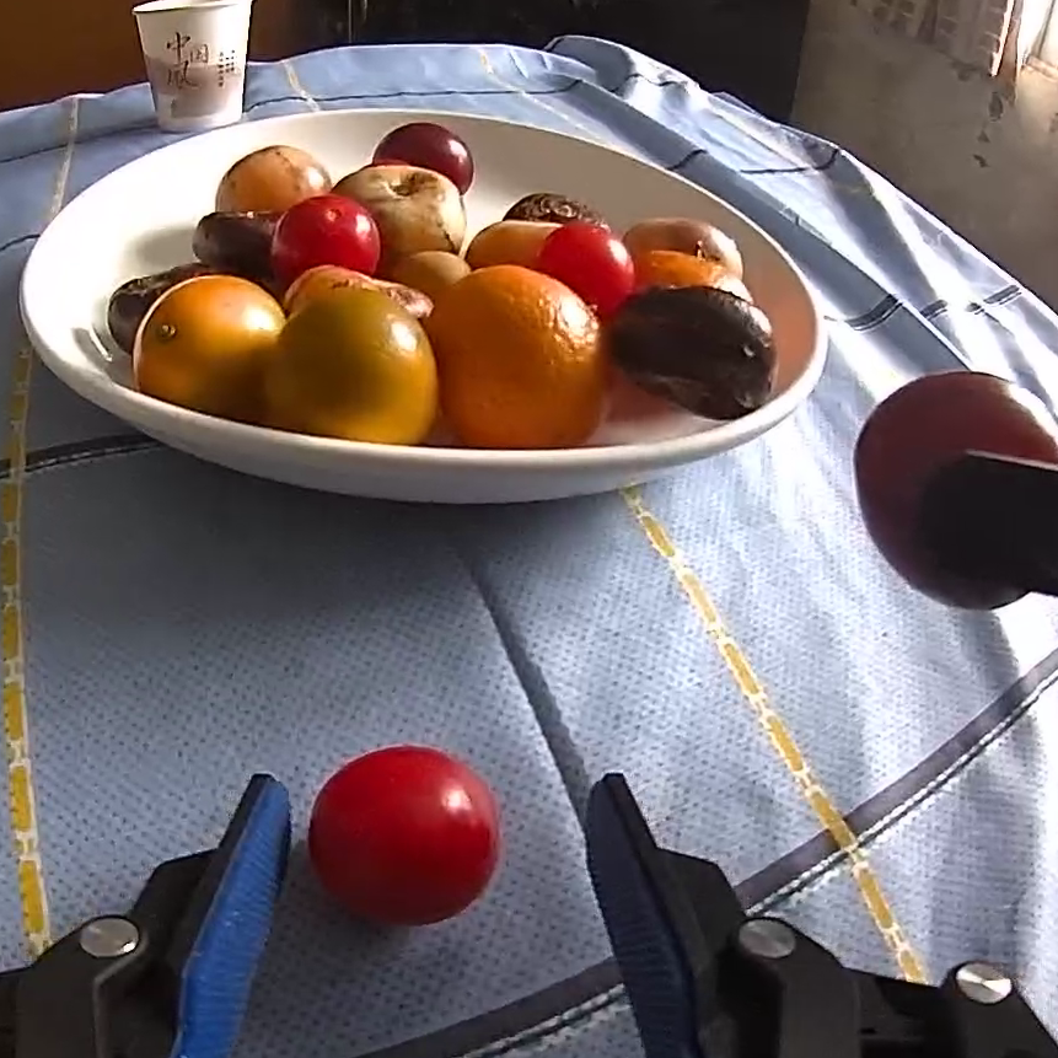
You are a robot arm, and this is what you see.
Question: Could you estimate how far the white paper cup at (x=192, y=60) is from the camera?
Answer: 33.1 centimeters.

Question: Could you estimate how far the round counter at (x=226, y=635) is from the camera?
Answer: 15.8 centimeters.

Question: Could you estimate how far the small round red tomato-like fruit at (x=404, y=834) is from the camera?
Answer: 11.0 centimeters.

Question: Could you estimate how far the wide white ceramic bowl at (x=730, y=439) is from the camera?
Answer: 15.5 centimeters.

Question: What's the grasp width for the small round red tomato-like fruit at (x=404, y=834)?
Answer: 3.1 centimeters.

